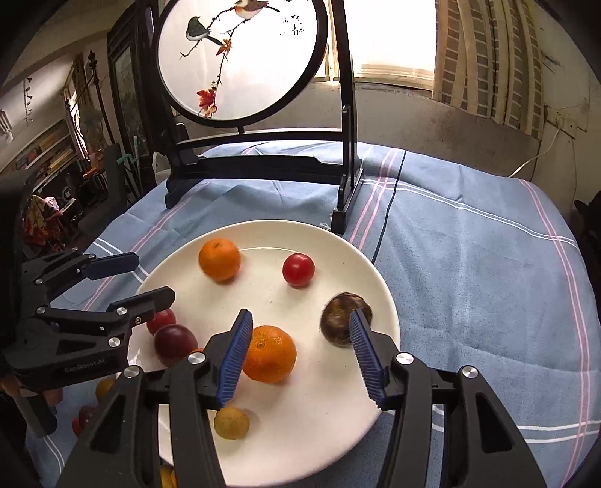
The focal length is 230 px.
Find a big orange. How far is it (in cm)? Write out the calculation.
Position in the image: (219, 260)
Edge pixels: (208, 277), (232, 241)
Apparent size = √((232 − 208)² + (277 − 241)²) = 43 px
Physical size ≈ 4.4 cm
Depth = focal length × physical size / apparent size = 230 × 4.4 / 43 = 23.5 cm
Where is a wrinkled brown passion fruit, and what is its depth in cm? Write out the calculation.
Position in the image: (340, 319)
Edge pixels: (326, 339), (362, 298)
Apparent size = √((362 − 326)² + (339 − 298)²) = 55 px
Physical size ≈ 4.2 cm
Depth = focal length × physical size / apparent size = 230 × 4.2 / 55 = 17.6 cm
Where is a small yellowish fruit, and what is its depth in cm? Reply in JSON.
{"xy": [231, 423], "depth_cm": 11.8}
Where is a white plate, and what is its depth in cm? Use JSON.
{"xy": [308, 443], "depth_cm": 11.6}
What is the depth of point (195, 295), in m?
0.228
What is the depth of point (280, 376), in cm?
14.6
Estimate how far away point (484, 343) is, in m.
0.155
